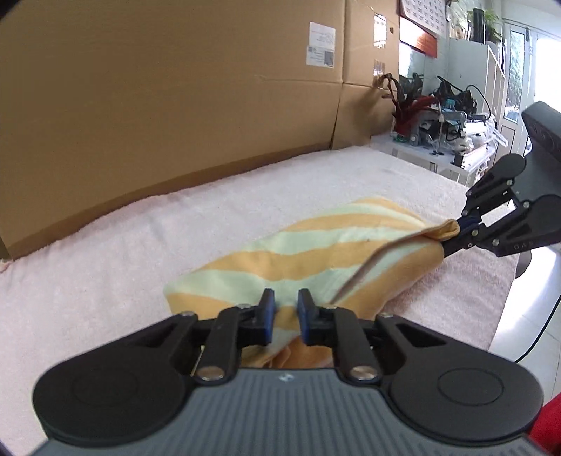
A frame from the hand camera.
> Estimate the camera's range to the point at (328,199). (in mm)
It's roughly 363mm from the lens.
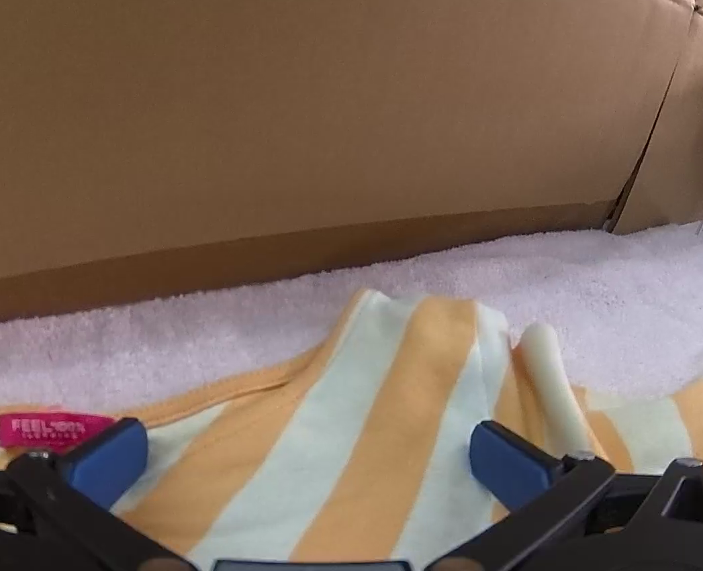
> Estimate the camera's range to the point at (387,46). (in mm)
It's roughly 173mm from the lens.
